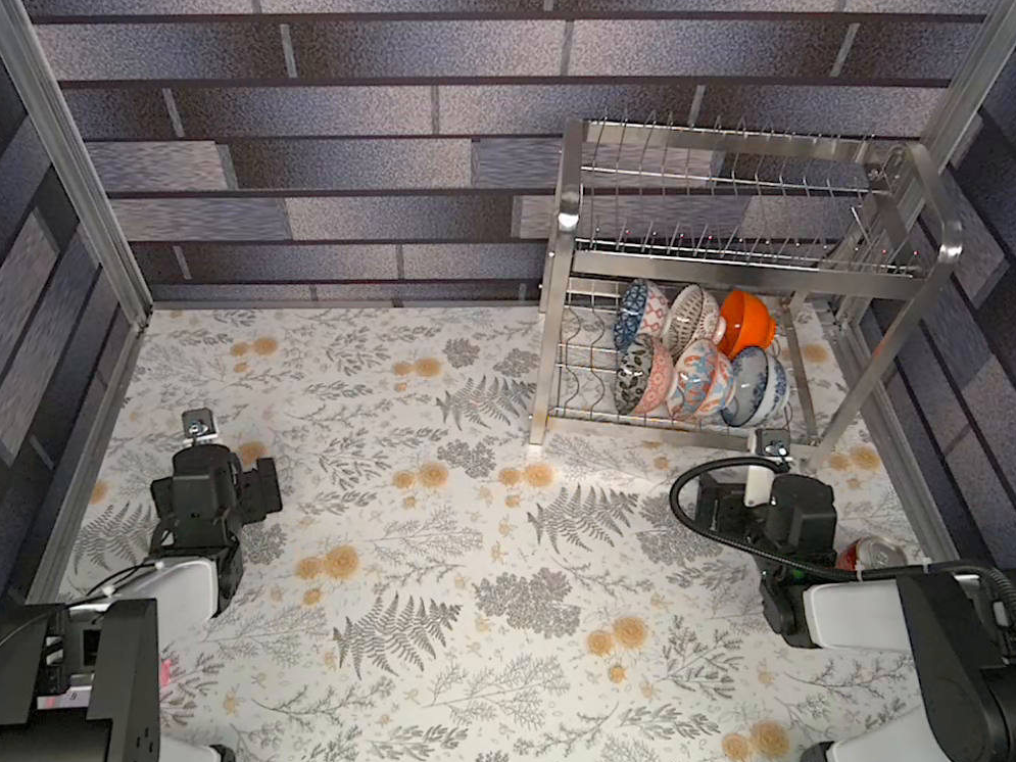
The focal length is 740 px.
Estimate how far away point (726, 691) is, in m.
0.850
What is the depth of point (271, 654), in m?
0.875
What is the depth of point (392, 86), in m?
0.990
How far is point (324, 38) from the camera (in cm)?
93.1
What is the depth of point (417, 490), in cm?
101.8
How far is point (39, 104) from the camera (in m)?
0.961
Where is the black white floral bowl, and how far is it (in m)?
(631, 364), 1.094 m
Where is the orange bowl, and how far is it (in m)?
(746, 322), 1.061 m
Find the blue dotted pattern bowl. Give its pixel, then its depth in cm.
(634, 301), 116.1 cm
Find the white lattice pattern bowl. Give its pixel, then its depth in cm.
(684, 314), 115.8 cm
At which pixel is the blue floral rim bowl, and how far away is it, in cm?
(754, 389), 106.3 cm
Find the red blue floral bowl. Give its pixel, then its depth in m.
(702, 377), 1.076 m
